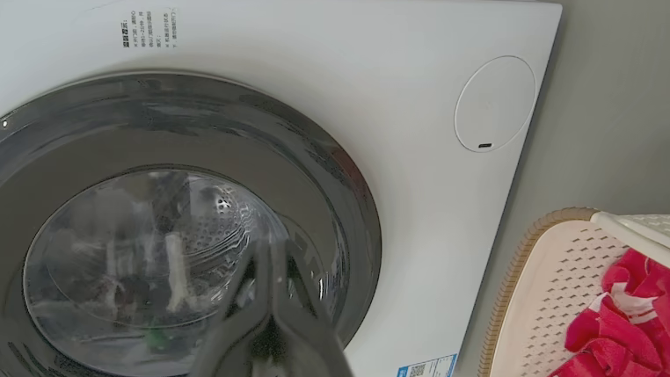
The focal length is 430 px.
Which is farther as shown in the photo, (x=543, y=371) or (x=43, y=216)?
(x=543, y=371)

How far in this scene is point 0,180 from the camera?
0.316 m

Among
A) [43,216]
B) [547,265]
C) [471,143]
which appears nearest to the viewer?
[43,216]

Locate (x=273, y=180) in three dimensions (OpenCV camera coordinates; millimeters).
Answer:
(-63, -8, 441)

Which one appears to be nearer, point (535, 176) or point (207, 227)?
point (207, 227)

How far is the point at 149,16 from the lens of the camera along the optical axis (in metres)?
0.365

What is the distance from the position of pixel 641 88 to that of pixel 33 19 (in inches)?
21.87

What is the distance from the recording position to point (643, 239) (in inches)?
12.34

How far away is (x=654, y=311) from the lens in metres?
0.405

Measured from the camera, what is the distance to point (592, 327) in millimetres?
484

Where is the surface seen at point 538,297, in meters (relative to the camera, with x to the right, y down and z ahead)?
(0.203, 0.111, 0.465)

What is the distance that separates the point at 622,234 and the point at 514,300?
0.524 feet

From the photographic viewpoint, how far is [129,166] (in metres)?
0.382

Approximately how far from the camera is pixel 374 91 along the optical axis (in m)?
0.468

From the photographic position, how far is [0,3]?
317 mm

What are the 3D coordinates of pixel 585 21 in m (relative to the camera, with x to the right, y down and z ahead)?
(0.265, -0.178, 0.514)

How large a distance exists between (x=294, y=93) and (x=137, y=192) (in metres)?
0.191

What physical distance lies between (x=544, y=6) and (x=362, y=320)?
0.412 meters

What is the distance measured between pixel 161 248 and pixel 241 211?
0.341ft

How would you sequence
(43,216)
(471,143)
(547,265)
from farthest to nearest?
1. (471,143)
2. (547,265)
3. (43,216)

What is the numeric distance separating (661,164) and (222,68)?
42.0cm

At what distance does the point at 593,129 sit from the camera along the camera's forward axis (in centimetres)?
51.5
